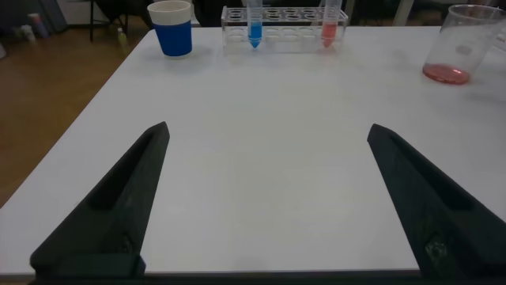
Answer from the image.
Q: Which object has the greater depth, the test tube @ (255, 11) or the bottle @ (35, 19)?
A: the bottle
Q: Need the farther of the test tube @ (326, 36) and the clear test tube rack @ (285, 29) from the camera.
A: the clear test tube rack
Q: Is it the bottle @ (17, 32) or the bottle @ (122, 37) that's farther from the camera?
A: the bottle @ (17, 32)
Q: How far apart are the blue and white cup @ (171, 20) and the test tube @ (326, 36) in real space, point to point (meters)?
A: 0.295m
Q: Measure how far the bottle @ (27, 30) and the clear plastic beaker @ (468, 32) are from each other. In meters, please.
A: 3.325m
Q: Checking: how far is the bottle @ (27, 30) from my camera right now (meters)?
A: 2.430m
